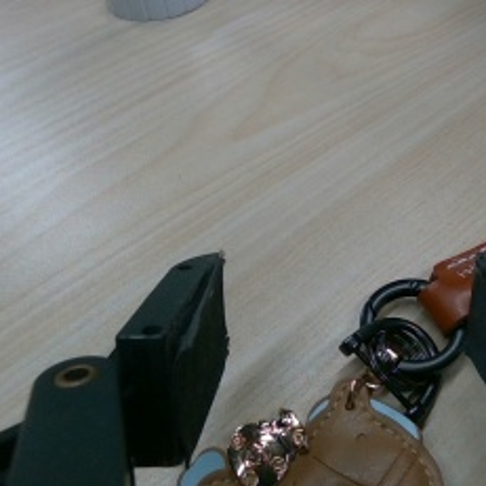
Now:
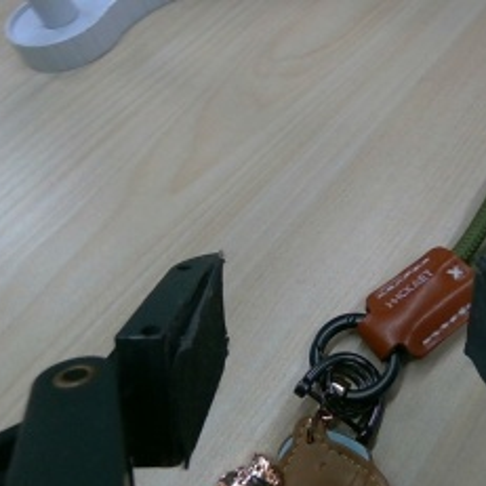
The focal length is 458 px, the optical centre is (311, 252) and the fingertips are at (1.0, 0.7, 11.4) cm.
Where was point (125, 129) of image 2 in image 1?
[196, 77]
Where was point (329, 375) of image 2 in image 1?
[381, 339]
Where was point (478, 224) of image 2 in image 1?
out of view
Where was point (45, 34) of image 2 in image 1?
out of view
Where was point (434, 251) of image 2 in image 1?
out of view
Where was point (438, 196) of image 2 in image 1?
out of view
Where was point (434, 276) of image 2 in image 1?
out of view
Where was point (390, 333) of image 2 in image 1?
[460, 303]
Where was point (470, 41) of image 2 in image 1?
out of view
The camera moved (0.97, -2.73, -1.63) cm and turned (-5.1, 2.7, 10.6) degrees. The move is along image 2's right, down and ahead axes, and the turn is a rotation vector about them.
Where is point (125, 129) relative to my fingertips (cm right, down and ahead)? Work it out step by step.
In image 1: (196, 77)
Lens distortion: small
With the camera's turn undone = (196, 77) rotated by (5.1, -2.7, -10.6) degrees = (132, 54)
Parallax in y = 54 - 129 = -75 px
Pixels from centre = 54 - 252 = -198 px
Depth = (focal length · move down - pixels from centre · move ahead) / parallax = (458 · (-2.73) - (-198) · (-1.63)) / (-75) = (-1250.34 - 322.74) / (-75) = -1573.08 / (-75) = 21.0 cm
Right of the camera = (x - centre x) · depth / focal length = (125 - 311) · 21.0 / 458 = -8.5 cm
Down from the camera = (y - centre y) · depth / focal length = (129 - 252) · 21.0 / 458 = -5.6 cm
From the fingertips = (right, down, depth) - fingertips = (-8.5, -5.6, 21.0) - (1.0, 0.7, 11.4) = (-9.5, -6.3, 9.6) cm
Is that point where the fingertips would close? no
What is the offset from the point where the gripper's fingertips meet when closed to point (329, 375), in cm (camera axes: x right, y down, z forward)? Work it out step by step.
In image 1: (381, 339)
Lens distortion: small
With the camera's turn undone = (381, 339) rotated by (5.1, -2.7, -10.6) degrees = (369, 285)
Parallax in y = 285 - 375 = -90 px
Pixels from centre = 285 - 252 = 33 px
Depth = (focal length · move down - pixels from centre · move ahead) / parallax = (458 · (-2.73) - 33 · (-1.63)) / (-90) = (-1250.34 - (-53.79)) / (-90) = -1196.55 / (-90) = 13.3 cm
Right of the camera = (x - centre x) · depth / focal length = (329 - 311) · 13.3 / 458 = 0.5 cm
Down from the camera = (y - centre y) · depth / focal length = (375 - 252) · 13.3 / 458 = 3.6 cm
From the fingertips = (right, down, depth) - fingertips = (0.5, 3.6, 13.3) - (1.0, 0.7, 11.4) = (-0.5, 2.9, 1.9) cm
Is that point where the fingertips would close? no
